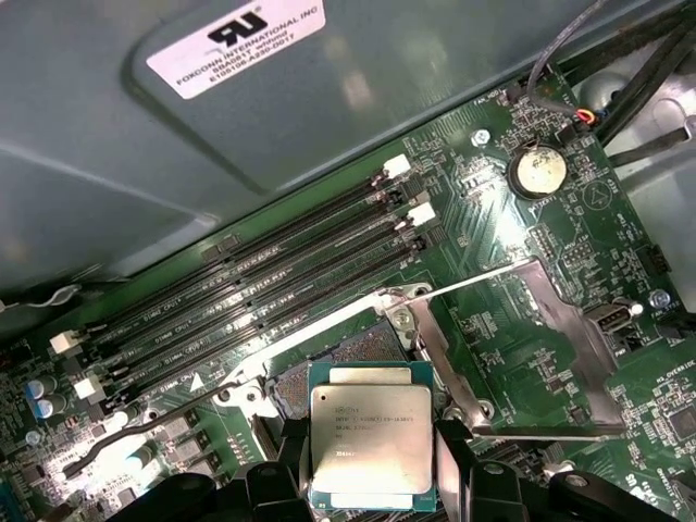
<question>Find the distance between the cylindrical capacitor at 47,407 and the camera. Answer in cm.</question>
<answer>17.7</answer>
